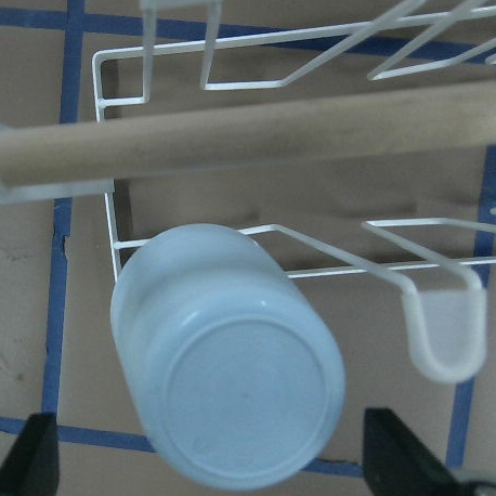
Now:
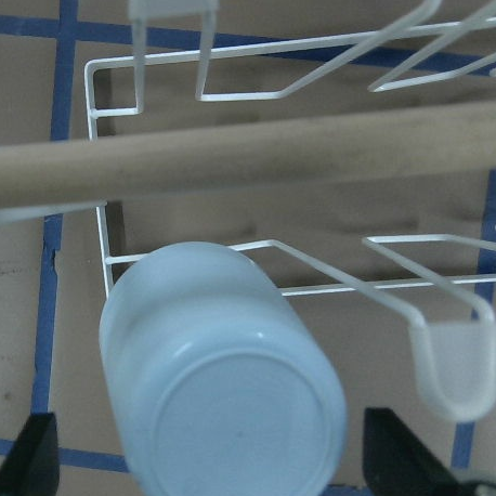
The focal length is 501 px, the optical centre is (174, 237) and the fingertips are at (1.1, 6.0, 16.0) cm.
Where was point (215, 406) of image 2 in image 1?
[222, 369]
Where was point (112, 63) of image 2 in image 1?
[119, 53]
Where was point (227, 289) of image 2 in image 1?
[232, 264]
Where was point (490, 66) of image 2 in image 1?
[485, 54]
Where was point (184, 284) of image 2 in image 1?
[192, 260]
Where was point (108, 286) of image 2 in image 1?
[117, 270]
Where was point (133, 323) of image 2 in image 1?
[144, 297]
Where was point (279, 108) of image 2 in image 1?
[281, 96]
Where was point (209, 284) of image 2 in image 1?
[215, 260]
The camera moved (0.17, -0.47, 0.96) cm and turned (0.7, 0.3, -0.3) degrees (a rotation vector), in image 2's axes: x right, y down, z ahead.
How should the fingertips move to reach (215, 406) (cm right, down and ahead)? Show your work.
Match in image 1: (222, 369)
Lens distortion: small
Without the rotation = (222, 369) rotated by (-0.7, -0.3, 0.3) degrees = (219, 376)
Parallax in y = 376 − 406 = -30 px
Pixels from centre = 376 − 237 = 139 px
Depth = (focal length × move down − pixels from centre × move ahead) ÷ parallax = (501 × (-0.47) − 139 × 0.96) ÷ (-30) = (-235.47 − 133.44) ÷ (-30) = -368.91 ÷ (-30) = 12.3 cm
Right of the camera = (x − centre x) × depth ÷ focal length = (215 − 174) × 12.3 ÷ 501 = 1.0 cm
Down from the camera = (y − centre y) × depth ÷ focal length = (406 − 237) × 12.3 ÷ 501 = 4.1 cm
From the fingertips = (right, down, depth) − fingertips = (1.0, 4.1, 12.3) − (1.1, 6.0, 16.0) = (-0.1, -1.9, -3.7) cm
Between the fingers? no
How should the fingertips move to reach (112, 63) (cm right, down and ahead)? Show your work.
Match in image 1: (119, 53)
Lens distortion: small
Without the rotation = (119, 53) rotated by (-0.7, -0.3, 0.3) degrees = (118, 60)
Parallax in x = 118 − 112 = 6 px, too small to triangulate
Estimated depth ≈ 26.4 cm
Right of the camera = (x − centre x) × depth ÷ focal length = (112 − 174) × 26.4 ÷ 501 = -3.3 cm
Down from the camera = (y − centre y) × depth ÷ focal length = (63 − 237) × 26.4 ÷ 501 = -9.2 cm
From the fingertips = (right, down, depth) − fingertips = (-3.3, -9.2, 26.4) − (1.1, 6.0, 16.0) = (-4.4, -15.2, 10.4) cm
Between the fingers? no
